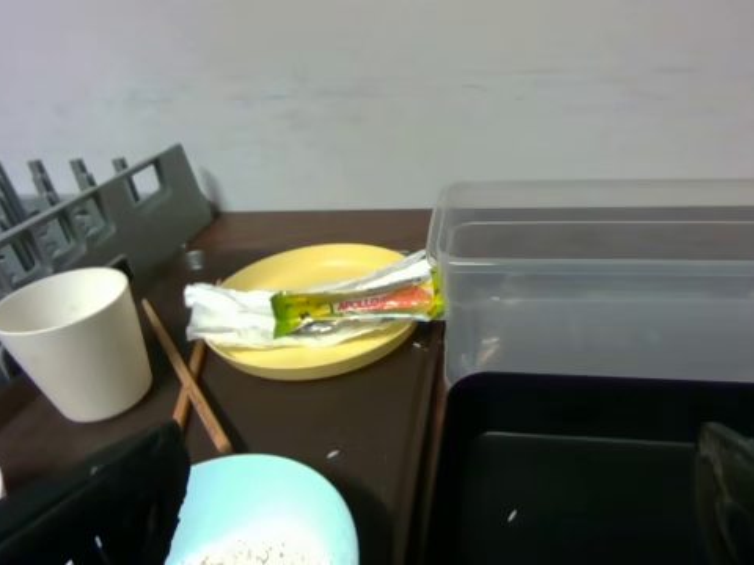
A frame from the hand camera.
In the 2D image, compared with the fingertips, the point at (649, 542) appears lower.
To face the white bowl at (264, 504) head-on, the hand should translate 83mm left and 133mm down.
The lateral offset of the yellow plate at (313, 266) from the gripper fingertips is 116mm left.
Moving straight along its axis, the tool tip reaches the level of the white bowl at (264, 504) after 109mm.
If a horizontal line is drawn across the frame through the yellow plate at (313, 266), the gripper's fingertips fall below it.
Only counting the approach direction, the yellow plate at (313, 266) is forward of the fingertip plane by 377mm.
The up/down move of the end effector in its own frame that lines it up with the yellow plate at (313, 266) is 119mm down.
